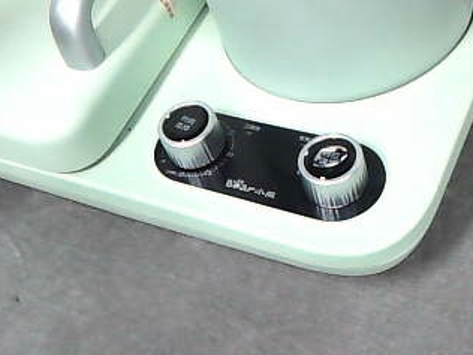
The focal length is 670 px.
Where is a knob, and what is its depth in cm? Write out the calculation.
Position in the image: (334, 176)
Endpoints: (324, 136), (341, 205)
Size in the image = √((341 − 324)² + (205 − 136)²) = 71 px
Physical size ≈ 3.6 cm
Distance from the camera = focal length × physical size / size in the image = 670 × 3.6 / 71 = 34.0 cm
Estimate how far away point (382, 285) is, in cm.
37.2
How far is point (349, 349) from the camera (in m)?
0.357
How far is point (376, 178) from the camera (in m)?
0.342
